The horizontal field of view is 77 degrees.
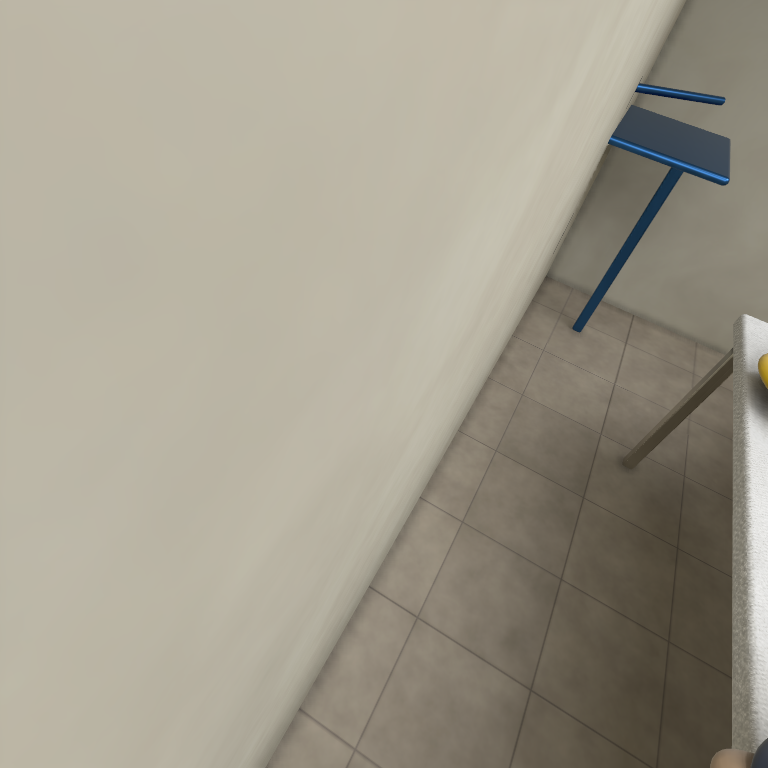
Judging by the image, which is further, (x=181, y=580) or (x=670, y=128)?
(x=670, y=128)

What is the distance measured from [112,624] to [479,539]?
160.3 cm

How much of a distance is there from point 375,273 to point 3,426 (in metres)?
0.137

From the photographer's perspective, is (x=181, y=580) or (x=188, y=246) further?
(x=181, y=580)

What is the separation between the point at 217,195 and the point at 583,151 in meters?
0.926

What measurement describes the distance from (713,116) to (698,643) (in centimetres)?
206.1

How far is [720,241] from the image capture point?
7.500ft

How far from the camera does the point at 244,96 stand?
0.278 ft

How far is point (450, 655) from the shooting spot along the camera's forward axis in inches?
53.61

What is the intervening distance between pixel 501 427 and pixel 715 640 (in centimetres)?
96.7

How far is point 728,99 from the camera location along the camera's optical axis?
197.2cm

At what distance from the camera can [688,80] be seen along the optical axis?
199.6 centimetres

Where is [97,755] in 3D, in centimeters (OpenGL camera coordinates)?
(-10.1, -13.1, -16.9)

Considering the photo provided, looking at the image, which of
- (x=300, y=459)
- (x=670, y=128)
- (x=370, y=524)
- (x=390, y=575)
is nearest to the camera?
(x=300, y=459)

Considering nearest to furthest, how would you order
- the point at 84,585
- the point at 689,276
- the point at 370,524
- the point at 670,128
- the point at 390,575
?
the point at 84,585
the point at 370,524
the point at 390,575
the point at 670,128
the point at 689,276

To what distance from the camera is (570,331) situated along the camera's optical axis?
2489 millimetres

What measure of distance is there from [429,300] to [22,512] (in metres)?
0.246

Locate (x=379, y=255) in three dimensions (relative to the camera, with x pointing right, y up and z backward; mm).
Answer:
(-2, 49, -183)

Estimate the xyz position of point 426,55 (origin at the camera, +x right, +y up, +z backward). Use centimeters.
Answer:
(1.2, 9.6, -13.9)

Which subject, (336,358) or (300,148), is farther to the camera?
(336,358)

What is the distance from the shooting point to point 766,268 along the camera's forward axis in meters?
2.262

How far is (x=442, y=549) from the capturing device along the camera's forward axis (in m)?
1.570

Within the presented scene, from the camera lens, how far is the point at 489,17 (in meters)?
0.168
